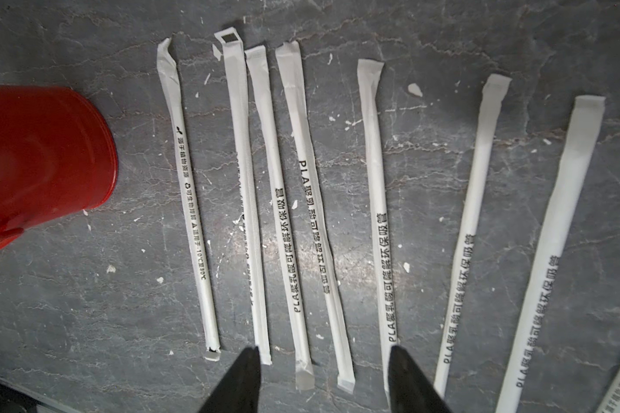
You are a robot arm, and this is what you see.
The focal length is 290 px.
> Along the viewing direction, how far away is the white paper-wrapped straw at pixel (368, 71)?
16.7 cm
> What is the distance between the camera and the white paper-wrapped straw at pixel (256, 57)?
18.0 cm
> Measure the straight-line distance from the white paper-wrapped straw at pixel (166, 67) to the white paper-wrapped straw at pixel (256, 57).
6.6 cm
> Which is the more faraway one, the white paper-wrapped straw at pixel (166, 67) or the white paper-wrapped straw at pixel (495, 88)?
The white paper-wrapped straw at pixel (166, 67)
